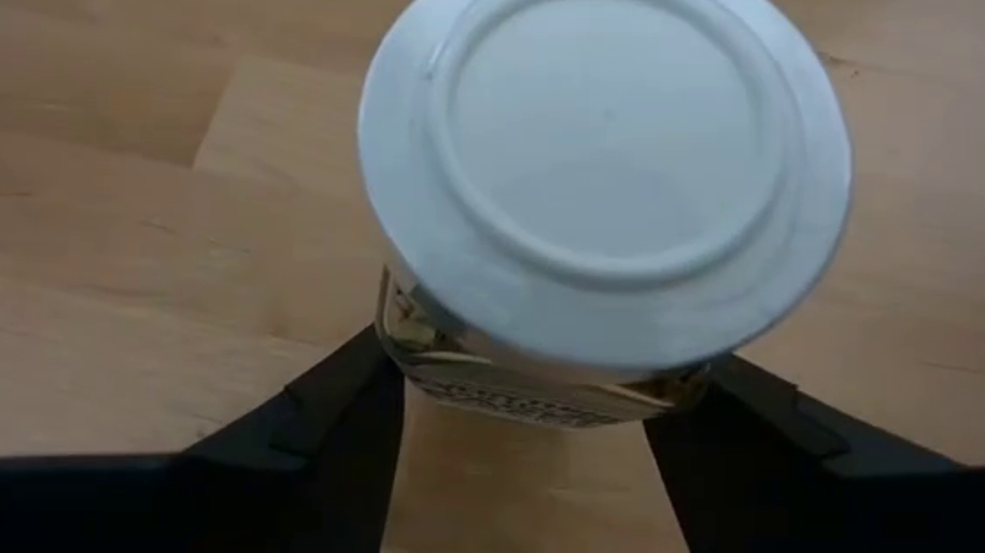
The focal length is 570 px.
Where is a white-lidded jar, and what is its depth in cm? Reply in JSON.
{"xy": [607, 148], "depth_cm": 5.0}
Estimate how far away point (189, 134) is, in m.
0.177
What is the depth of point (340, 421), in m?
0.064
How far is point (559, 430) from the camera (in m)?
0.148
